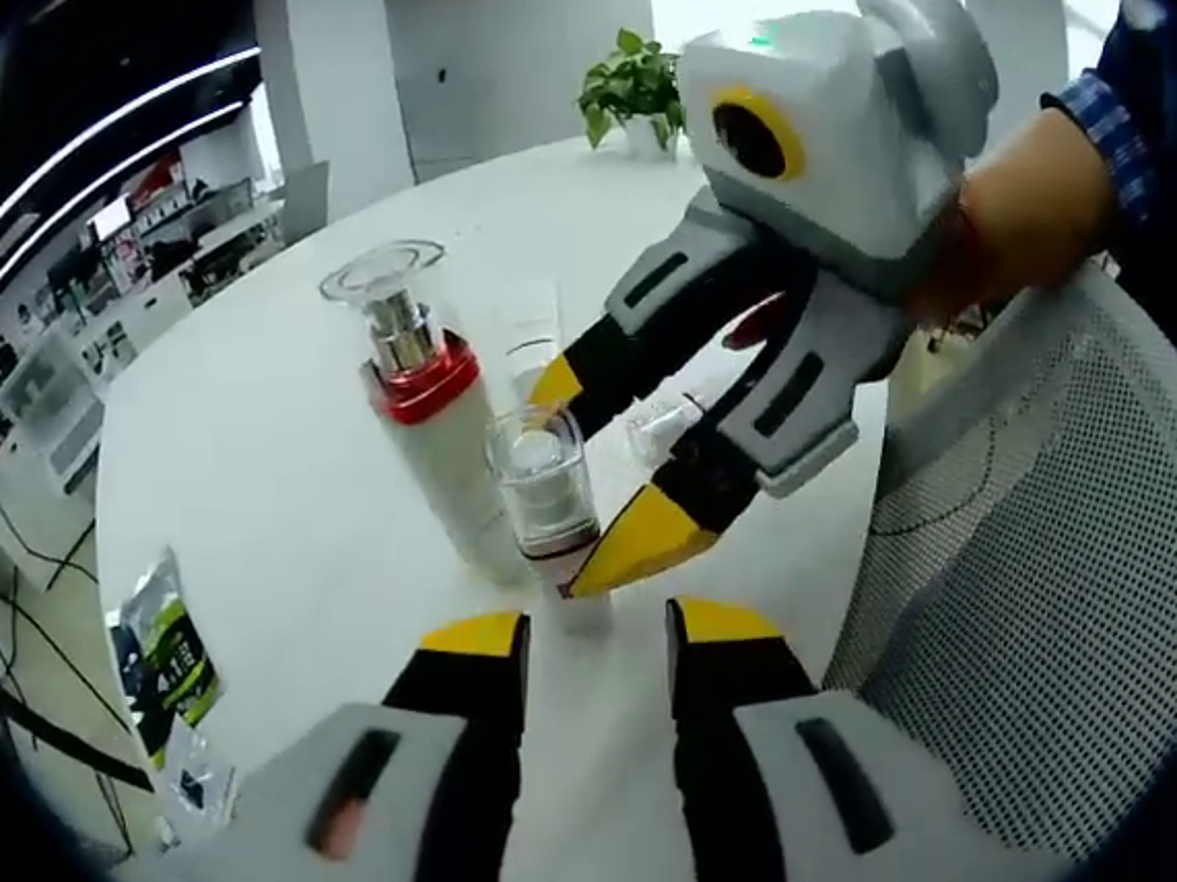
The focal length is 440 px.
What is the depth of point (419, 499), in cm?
25.8
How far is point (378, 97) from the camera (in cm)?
217.5
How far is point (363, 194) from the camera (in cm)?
242.9
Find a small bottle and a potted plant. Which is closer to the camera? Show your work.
Small bottle: at (534, 446), depth ≈ 12.5 cm
Potted plant: at (631, 89), depth ≈ 85.6 cm
Depths: 12.5 < 85.6
Answer: small bottle
